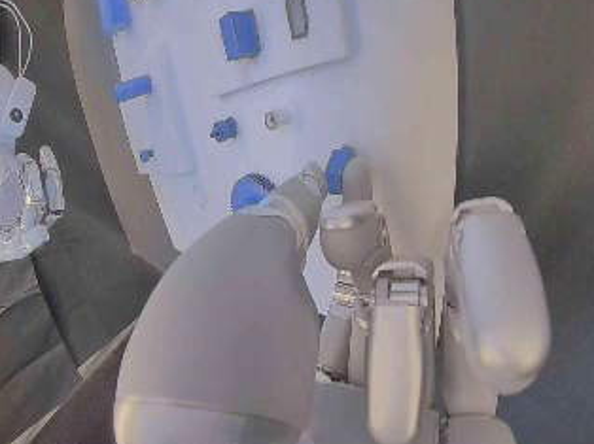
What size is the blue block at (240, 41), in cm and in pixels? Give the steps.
Real span ≈ 2.2 cm
Edge pixels: (236, 13), (243, 57)
Span in pixels = sqrt((243 - 236)^2 + (57 - 13)^2) = 45 px
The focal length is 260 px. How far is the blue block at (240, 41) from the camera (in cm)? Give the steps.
Depth = focal length * real span / span in pixels = 260 * 2.2 / 45 = 12.7 cm
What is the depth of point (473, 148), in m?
0.11
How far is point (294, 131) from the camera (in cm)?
16.3
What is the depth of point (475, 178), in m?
0.12
